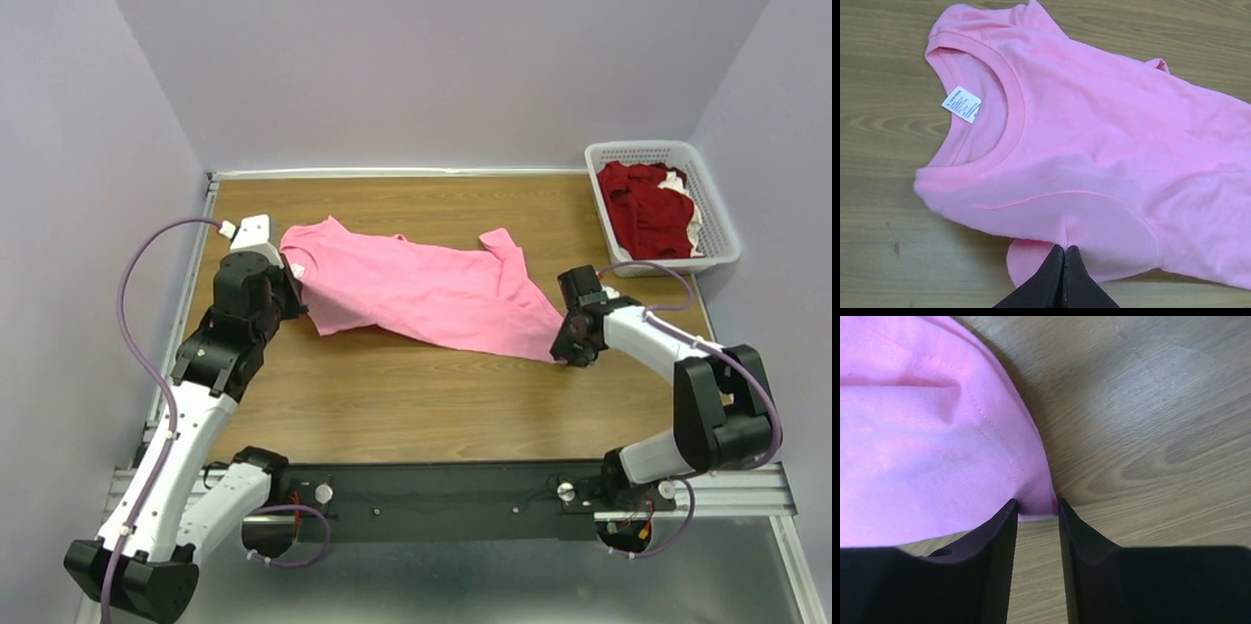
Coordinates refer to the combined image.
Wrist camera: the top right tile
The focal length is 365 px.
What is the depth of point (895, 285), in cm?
34.6
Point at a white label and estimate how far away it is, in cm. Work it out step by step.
Location: (961, 102)
Opposite edges: (948, 94), (976, 112)
Size in pixels = √((976 − 948)² + (112 − 94)²) = 33 px
Actual size ≈ 3.7 cm
Distance = focal length × actual size ÷ size in pixels = 365 × 3.7 ÷ 33 = 40.9 cm
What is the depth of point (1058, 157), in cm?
38.3
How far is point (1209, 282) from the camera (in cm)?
42.0
